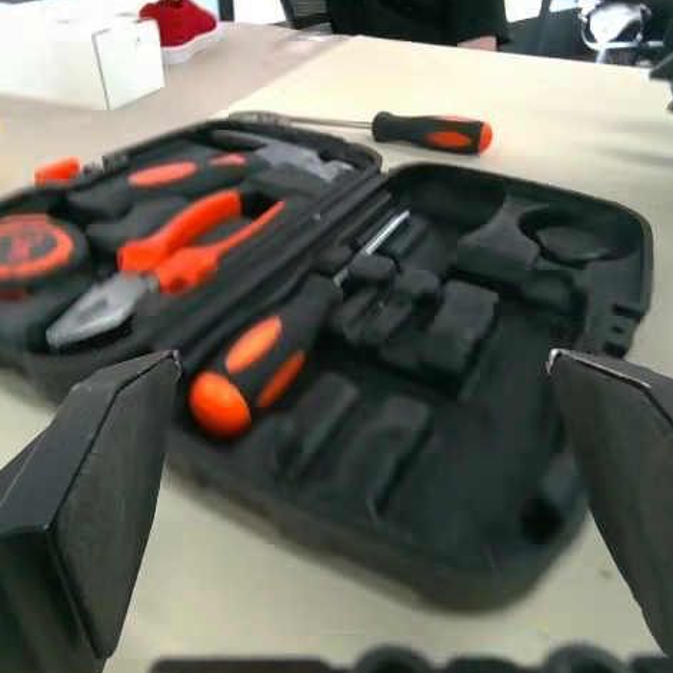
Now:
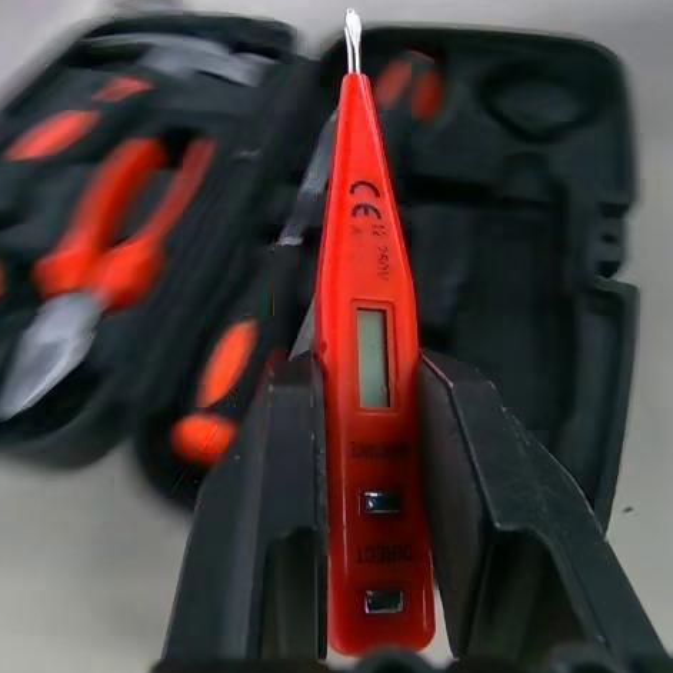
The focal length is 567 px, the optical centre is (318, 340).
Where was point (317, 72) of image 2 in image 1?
[390, 183]
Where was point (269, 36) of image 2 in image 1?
[356, 156]
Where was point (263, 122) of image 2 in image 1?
[337, 201]
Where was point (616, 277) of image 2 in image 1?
hidden
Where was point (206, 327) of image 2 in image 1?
[244, 320]
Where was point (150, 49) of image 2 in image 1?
[259, 144]
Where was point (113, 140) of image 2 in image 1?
[210, 190]
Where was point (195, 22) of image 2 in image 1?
[300, 136]
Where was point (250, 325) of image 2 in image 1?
[283, 325]
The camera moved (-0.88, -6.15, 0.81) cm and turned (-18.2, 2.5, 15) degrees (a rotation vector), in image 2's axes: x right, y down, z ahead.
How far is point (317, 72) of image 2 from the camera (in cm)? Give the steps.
Same point in image 1: (390, 183)
Lens distortion: small
Without the rotation = (390, 183) rotated by (18.2, -2.5, -15) degrees = (299, -48)
Shift in y = -48 − 72 = -120 px
Pixels from centre = -48 − 340 = -388 px
Depth = (focal length × move down − pixels from centre × move ahead) / shift = (567 × (-6.15) − (-388) × 0.81) / (-120) = (-3487.05 − (-314.28)) / (-120) = -3172.77 / (-120) = 26.4 cm
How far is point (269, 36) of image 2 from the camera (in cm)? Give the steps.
Same point in image 1: (356, 156)
Lens distortion: small
Without the rotation = (356, 156) rotated by (18.2, -2.5, -15) degrees = (252, -73)
Shift in y = -73 − 36 = -109 px
Pixels from centre = -73 − 340 = -413 px
Depth = (focal length × move down − pixels from centre × move ahead) / shift = (567 × (-6.15) − (-413) × 0.81) / (-109) = (-3487.05 − (-334.53)) / (-109) = -3152.52 / (-109) = 28.9 cm
